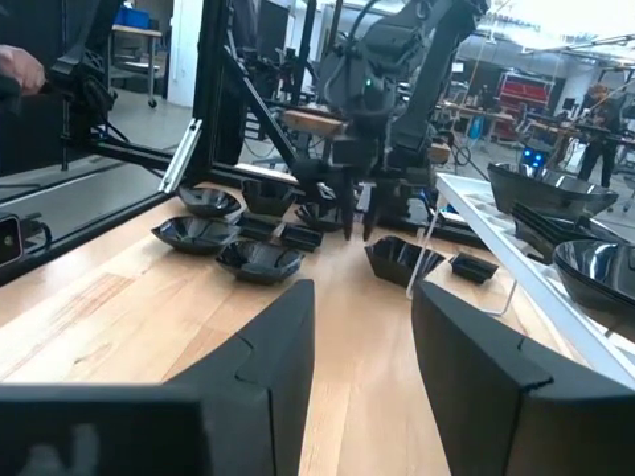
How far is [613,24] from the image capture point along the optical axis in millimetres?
3623

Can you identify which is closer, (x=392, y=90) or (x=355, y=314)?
(x=355, y=314)

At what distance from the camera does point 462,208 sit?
39.1 cm

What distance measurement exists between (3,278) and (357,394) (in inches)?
13.67

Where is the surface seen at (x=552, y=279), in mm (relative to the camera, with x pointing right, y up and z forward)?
(144, -26, 260)

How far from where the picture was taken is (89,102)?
84.3 cm

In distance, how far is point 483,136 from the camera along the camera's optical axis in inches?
157.27

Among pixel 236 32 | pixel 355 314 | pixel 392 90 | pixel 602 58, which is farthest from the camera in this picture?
pixel 602 58

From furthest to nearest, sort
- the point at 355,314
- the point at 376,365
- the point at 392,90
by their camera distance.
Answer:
the point at 392,90, the point at 355,314, the point at 376,365

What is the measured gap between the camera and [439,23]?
2.061 feet

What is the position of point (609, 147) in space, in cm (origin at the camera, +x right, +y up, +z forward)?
(262.5, 81.4, 381.4)

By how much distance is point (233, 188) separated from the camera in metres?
0.815

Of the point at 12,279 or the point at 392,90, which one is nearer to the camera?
the point at 12,279

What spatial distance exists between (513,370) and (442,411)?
29mm

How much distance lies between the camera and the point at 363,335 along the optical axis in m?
0.430

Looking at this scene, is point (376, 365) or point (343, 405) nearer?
point (343, 405)

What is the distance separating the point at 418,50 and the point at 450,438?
1.780 feet

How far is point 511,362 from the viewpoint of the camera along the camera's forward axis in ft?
0.213

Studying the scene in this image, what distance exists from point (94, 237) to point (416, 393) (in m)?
0.423

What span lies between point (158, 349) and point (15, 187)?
278.2 centimetres

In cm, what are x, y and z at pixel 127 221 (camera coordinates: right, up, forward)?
(-27.3, 2.4, 61.8)

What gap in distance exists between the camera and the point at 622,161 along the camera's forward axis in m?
3.811

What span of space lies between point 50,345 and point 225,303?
0.507 feet
